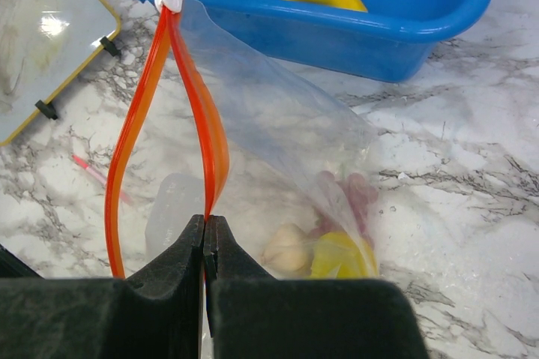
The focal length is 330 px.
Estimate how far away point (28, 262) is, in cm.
48.6
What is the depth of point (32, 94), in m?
0.523
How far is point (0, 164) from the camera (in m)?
0.567
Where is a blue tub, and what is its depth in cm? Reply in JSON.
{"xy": [399, 25], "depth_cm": 25.5}
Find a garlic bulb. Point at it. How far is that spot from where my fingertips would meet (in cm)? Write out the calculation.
Where the fingertips would meet: pixel (208, 221), depth ≈ 14.9 cm
Garlic bulb: pixel (285, 257), depth ≈ 35.5 cm
Forward = object depth - fingertip depth = 35.5 - 14.9 = 20.6 cm
Right of the fingertips ≈ 7.5 cm
Down from the fingertips ≈ 6.5 cm
Distance = √(forward² + right² + down²) = √(20.6² + 7.5² + 6.5²) = 22.9 cm
